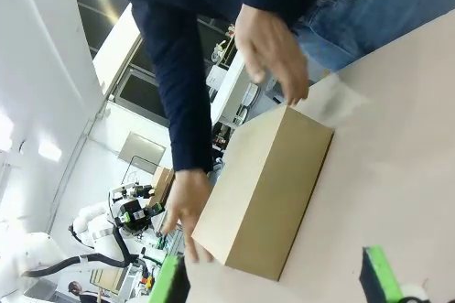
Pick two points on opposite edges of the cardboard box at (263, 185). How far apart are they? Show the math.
True size ≈ 23.7 cm
Edge pixels: (232, 266), (292, 110)
Size in the image = sqrt((292 - 232)^2 + (266 - 110)^2) = 167 px
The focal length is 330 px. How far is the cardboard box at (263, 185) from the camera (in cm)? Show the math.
Depth = focal length * true size / size in the image = 330 * 23.7 / 167 = 46.8 cm
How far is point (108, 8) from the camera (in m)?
5.024
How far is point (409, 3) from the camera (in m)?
0.506
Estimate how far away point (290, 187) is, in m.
0.466
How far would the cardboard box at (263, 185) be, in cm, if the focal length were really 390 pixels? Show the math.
Depth = focal length * true size / size in the image = 390 * 23.7 / 167 = 55.3 cm
